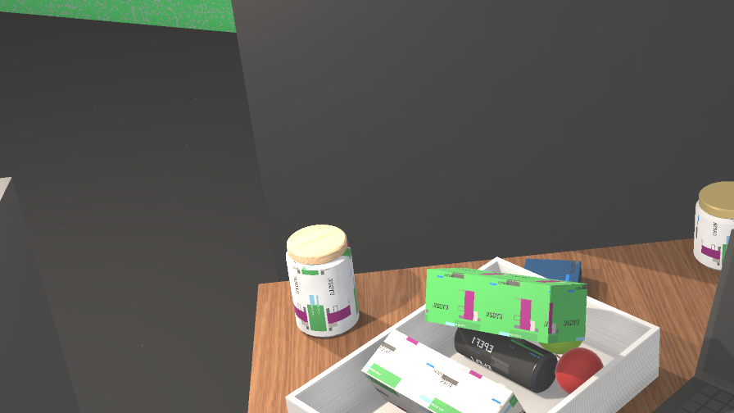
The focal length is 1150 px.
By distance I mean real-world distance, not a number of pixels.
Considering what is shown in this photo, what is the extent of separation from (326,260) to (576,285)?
35.0 cm

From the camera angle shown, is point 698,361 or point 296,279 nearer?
point 698,361

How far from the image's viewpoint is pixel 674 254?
1.666 meters

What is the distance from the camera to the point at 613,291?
1.603 m

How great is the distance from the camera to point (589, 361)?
4.517 ft

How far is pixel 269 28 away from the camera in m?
1.857

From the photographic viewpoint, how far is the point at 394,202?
2.027 metres

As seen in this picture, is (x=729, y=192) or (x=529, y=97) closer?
(x=729, y=192)

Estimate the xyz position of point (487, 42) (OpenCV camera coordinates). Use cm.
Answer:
(19.6, -26.8, 188.2)

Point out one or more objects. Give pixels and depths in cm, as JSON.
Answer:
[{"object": "jar", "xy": [322, 280], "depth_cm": 152.4}, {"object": "box", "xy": [507, 304], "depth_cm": 134.8}, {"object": "can", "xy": [509, 357], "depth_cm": 142.4}]

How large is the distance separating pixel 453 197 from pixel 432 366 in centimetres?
70.2

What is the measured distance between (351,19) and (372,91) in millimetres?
132

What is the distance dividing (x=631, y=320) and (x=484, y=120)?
2.025ft

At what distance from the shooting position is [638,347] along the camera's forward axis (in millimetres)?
1377

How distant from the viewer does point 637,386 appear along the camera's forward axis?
1406 mm

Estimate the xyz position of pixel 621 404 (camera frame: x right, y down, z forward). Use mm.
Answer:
(307, 239, 1390)

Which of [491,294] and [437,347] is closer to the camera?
[491,294]

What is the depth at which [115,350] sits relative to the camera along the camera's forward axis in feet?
9.502
